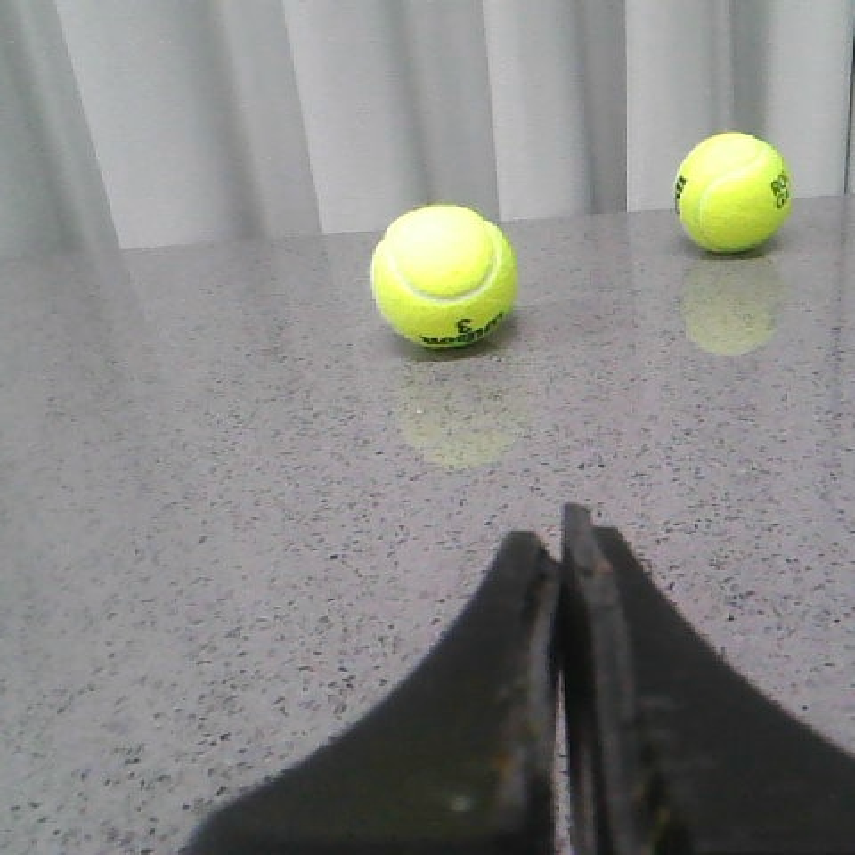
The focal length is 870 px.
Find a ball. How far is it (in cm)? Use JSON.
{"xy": [442, 268], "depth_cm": 38.7}
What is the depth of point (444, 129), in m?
0.637
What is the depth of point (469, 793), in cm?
6.1
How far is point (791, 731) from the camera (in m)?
0.071
